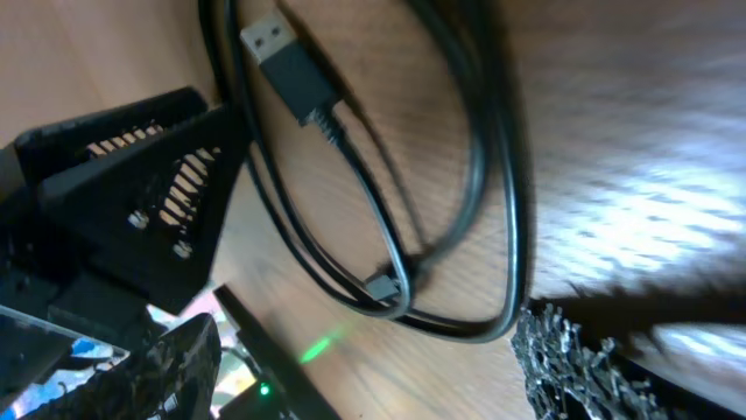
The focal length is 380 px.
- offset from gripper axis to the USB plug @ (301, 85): Left 2 centimetres; up 6 centimetres
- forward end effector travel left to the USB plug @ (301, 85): 4 centimetres
